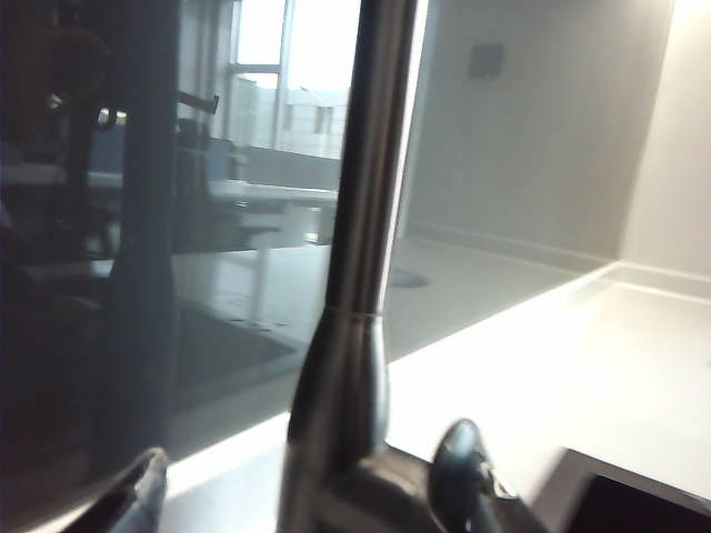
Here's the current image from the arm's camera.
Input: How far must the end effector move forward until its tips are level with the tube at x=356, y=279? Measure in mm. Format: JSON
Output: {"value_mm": 101}
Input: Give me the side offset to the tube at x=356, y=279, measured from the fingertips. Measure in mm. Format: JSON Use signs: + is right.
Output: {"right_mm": 5}
